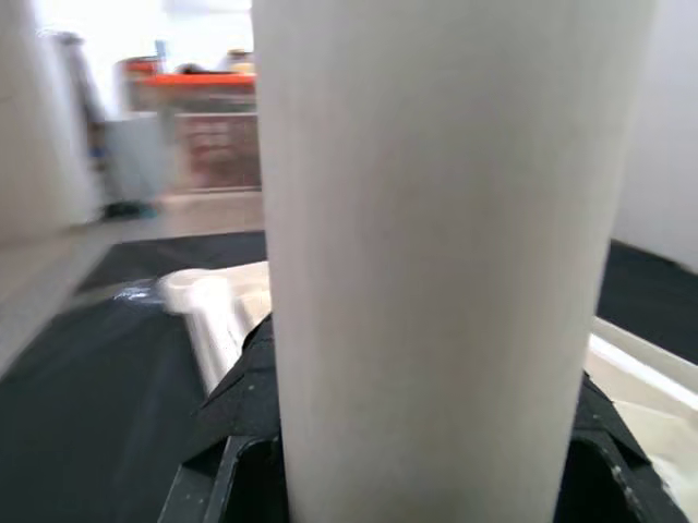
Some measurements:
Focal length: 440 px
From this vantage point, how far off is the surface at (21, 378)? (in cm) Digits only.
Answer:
36.0
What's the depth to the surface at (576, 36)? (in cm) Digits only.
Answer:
4.3
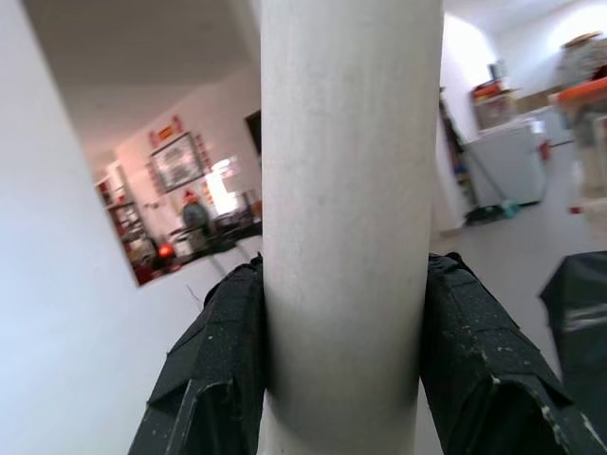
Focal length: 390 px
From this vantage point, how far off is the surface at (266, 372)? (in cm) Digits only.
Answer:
7.9
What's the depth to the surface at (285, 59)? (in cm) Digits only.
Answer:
6.6
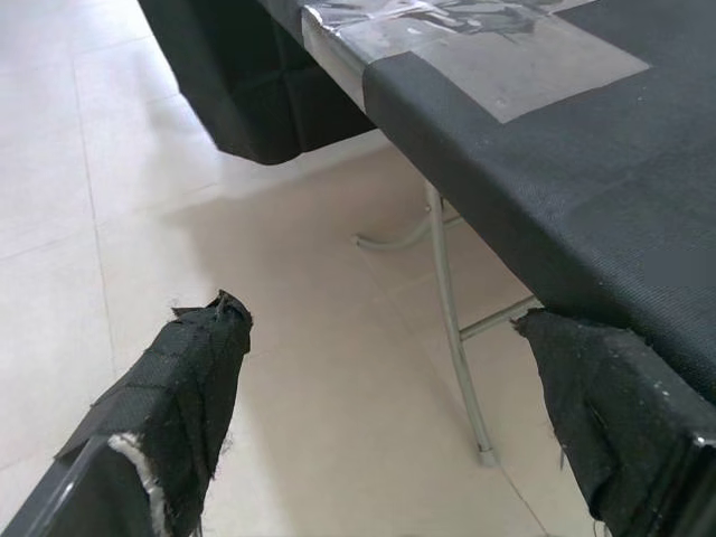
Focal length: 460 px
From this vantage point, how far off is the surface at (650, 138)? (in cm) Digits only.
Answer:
12.5
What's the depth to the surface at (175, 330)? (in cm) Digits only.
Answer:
8.1
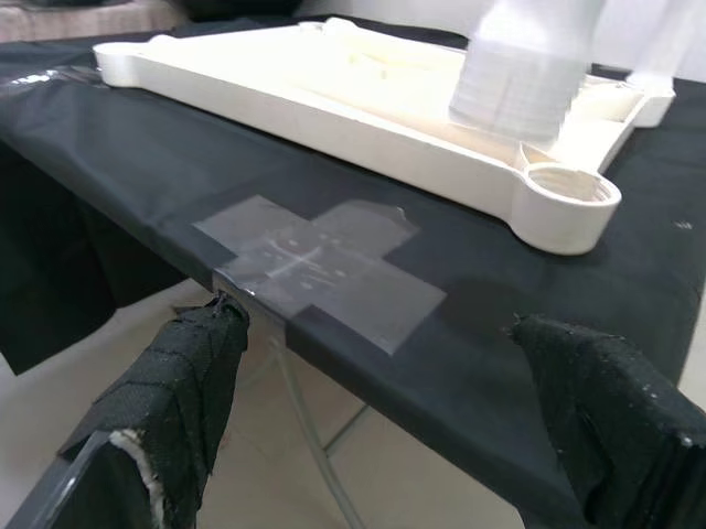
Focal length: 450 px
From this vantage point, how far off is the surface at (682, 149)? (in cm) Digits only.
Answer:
40.7
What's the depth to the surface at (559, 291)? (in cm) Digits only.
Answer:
22.7
